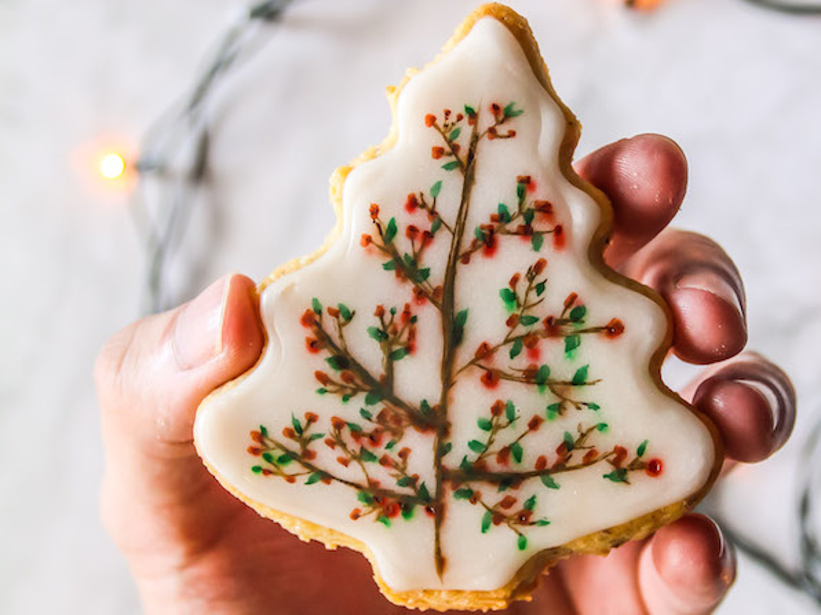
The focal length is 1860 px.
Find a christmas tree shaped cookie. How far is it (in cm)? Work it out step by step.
Position in the image: (462, 352)
Opposite edges: (445, 606), (491, 6)
Apparent size = sqrt((491 - 445)^2 + (606 - 6)^2) = 602 px
True size ≈ 8.4 cm
Depth = focal length * true size / apparent size = 1860 * 8.4 / 602 = 26.0 cm
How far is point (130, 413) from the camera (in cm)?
27.0
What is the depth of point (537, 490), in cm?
26.1
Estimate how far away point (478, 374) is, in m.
0.259
